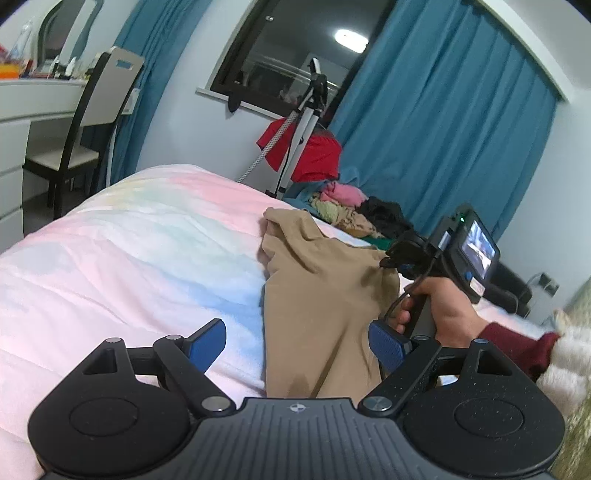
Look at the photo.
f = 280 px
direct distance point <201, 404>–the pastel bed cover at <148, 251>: 26.0 cm.
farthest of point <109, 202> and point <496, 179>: Point <496, 179>.
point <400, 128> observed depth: 148.5 cm.
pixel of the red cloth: <318, 155>
